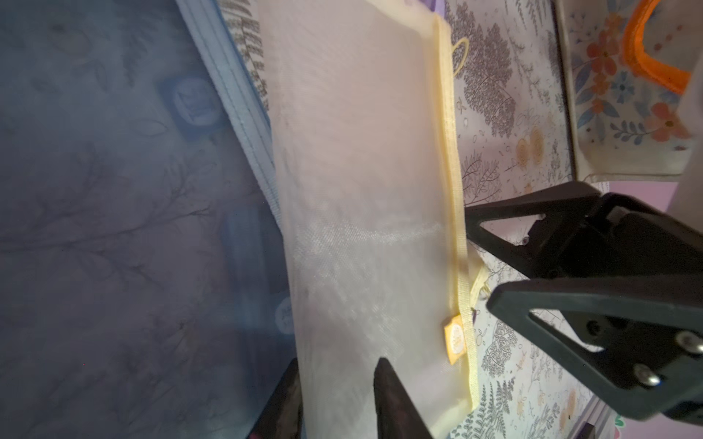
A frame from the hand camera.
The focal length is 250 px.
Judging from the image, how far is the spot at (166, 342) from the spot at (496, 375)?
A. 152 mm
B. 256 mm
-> B
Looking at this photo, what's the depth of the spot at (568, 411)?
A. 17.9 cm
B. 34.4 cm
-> B
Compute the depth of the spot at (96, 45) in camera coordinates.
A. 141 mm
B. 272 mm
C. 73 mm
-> C
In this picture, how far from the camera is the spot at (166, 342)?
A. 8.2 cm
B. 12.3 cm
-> A
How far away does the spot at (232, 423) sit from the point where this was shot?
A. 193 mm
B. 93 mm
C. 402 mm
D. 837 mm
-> B
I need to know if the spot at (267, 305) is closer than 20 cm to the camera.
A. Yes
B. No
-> A
